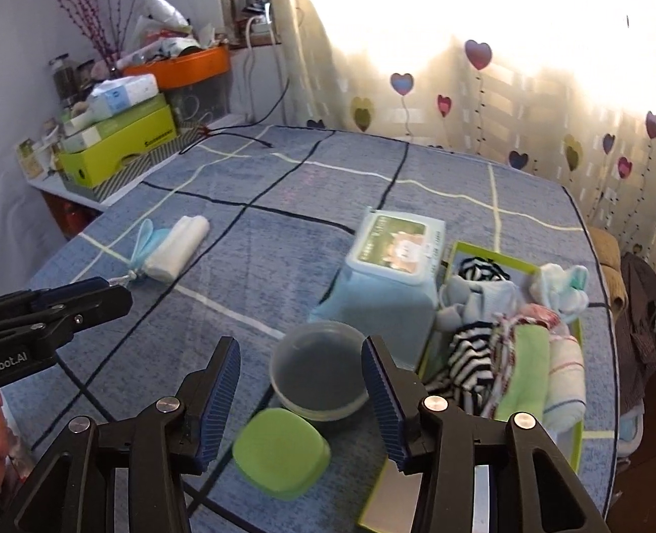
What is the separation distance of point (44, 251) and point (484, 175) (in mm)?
1418

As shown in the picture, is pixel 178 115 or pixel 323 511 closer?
pixel 323 511

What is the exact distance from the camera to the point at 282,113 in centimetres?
65.7

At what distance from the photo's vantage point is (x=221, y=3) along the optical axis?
1.879ft

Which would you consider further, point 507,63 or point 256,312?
point 507,63

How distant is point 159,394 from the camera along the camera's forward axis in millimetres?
227

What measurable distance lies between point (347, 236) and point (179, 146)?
0.502 meters

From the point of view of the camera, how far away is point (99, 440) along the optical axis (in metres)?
0.057

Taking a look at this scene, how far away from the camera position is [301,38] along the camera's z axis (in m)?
0.503

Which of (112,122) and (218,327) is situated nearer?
(218,327)

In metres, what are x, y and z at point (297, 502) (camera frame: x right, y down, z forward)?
(-0.017, 0.166, 0.172)

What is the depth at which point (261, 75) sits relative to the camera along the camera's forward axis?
0.704 metres

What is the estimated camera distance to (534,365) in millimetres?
185

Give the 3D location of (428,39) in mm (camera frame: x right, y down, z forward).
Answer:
(213, -447, 476)

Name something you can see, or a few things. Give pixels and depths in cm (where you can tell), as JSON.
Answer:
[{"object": "lime-green tray", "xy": [472, 253], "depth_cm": 31.1}, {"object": "green lidded container", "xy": [282, 458], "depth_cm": 14.8}, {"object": "white rolled towel", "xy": [568, 374]}, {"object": "striped garment", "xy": [467, 359], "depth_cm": 19.4}, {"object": "clear lidded tub", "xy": [320, 374]}, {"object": "green folded cloth", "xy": [522, 369], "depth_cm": 18.3}]

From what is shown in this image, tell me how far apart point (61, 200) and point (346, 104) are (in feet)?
3.349

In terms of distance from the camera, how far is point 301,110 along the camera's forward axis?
62.2 cm

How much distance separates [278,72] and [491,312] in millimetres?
747
